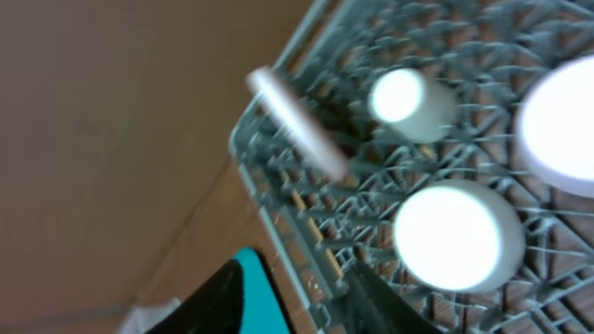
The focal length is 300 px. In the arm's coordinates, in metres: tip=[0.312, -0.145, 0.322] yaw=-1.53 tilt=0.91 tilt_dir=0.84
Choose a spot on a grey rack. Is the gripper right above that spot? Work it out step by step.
Grey rack: at (485, 45)
Spot straight below the gripper: (475, 236)
Gap right in the picture ≈ 0.011 m
Gap up in the picture ≈ 0.214 m
Picture right, in the arm's axes = (cos(yaw), sin(yaw)) = (cos(-1.53), sin(-1.53)) = (0.041, -0.999)
Picture up, in the arm's axes = (-sin(yaw), cos(yaw)) = (0.999, 0.041)
Move = gap right × picture right + gap up × picture up = 0.011 × (0.041, -0.999) + 0.214 × (0.999, 0.041) = (0.214, -0.002) m
New position = tip + move = (0.312, -0.145) + (0.214, -0.002) = (0.526, -0.147) m
Length of the move = √(0.214² + (-0.002)²) = 0.214 m
Lined up (within 0.02 m)? 0.214 ≥ 0.02, so no
